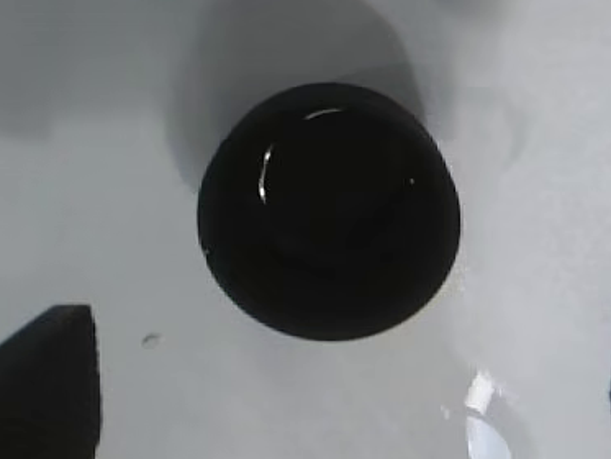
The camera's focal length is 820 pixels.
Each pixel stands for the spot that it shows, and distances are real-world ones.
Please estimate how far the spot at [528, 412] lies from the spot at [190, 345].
9 cm
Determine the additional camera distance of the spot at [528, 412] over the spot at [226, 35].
5 cm
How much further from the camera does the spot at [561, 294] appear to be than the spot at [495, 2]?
3 cm
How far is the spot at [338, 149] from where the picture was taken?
19 cm
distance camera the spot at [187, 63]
19 cm
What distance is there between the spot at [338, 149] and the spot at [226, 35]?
4 cm
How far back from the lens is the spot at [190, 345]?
22 cm
